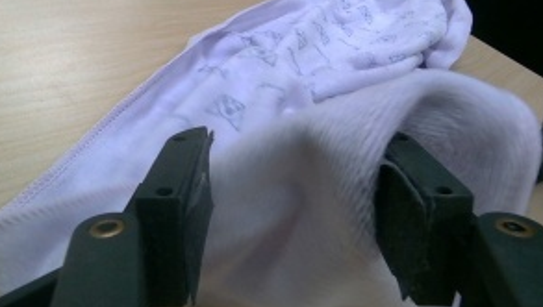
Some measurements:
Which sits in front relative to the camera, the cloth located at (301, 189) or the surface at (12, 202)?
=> cloth located at (301, 189)
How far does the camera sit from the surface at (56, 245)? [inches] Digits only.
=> 6.6
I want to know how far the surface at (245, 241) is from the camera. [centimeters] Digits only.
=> 12.5
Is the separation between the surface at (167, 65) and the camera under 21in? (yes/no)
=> Yes
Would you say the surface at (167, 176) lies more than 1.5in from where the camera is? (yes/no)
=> Yes
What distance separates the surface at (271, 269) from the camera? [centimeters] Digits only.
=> 13.4
